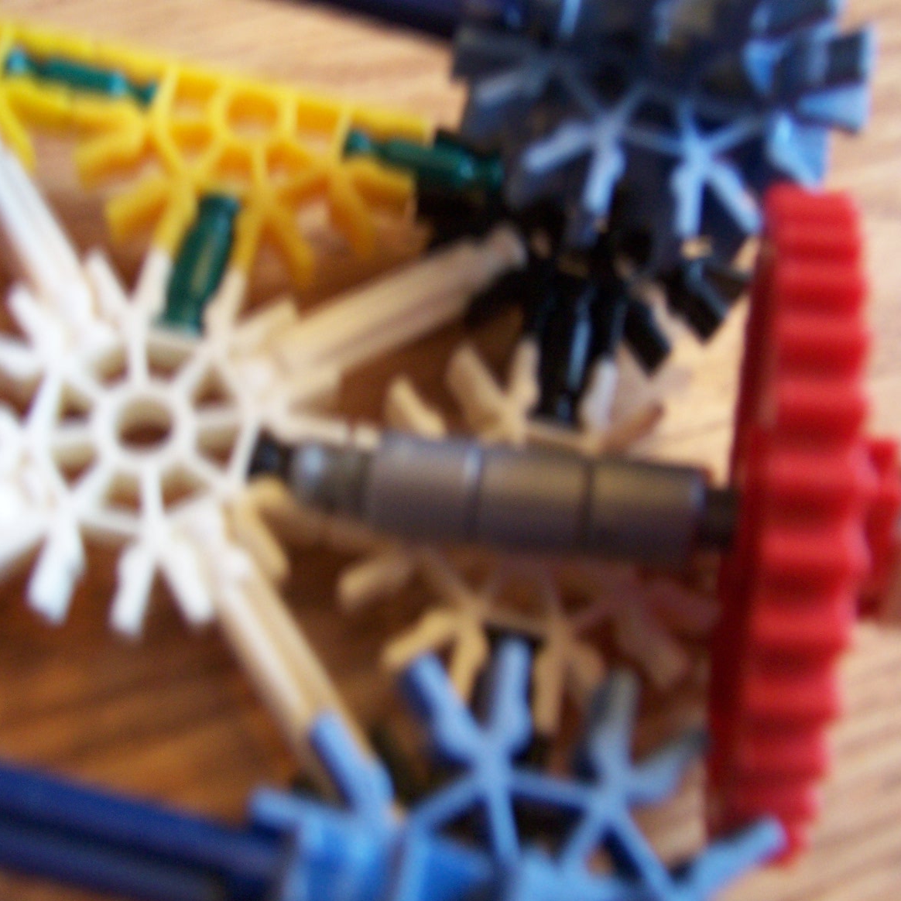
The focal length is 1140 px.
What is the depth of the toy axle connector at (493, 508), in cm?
10.6
